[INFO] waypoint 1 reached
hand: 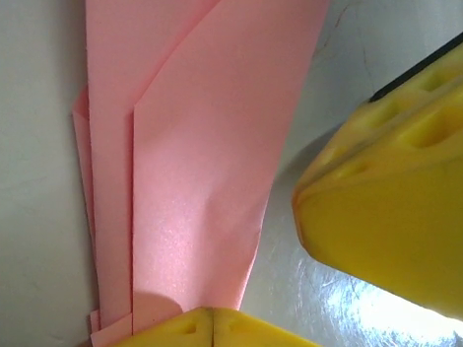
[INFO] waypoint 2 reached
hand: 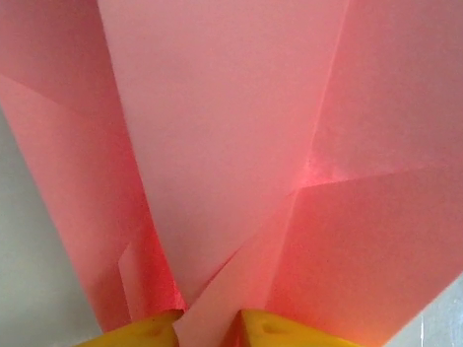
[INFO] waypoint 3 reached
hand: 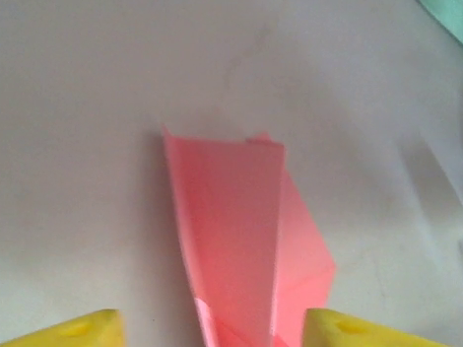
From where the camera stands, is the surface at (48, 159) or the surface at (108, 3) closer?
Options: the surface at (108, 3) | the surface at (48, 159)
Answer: the surface at (48, 159)
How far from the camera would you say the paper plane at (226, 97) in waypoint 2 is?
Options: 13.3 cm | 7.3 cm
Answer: 7.3 cm
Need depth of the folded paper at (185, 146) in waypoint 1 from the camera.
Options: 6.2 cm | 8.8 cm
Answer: 8.8 cm
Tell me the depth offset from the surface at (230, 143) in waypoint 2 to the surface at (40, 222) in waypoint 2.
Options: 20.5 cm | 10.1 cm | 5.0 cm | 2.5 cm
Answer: 2.5 cm
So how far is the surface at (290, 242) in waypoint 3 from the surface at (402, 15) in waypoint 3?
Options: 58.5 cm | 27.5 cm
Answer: 27.5 cm
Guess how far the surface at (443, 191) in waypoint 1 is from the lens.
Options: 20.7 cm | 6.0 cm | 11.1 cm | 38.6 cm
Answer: 6.0 cm
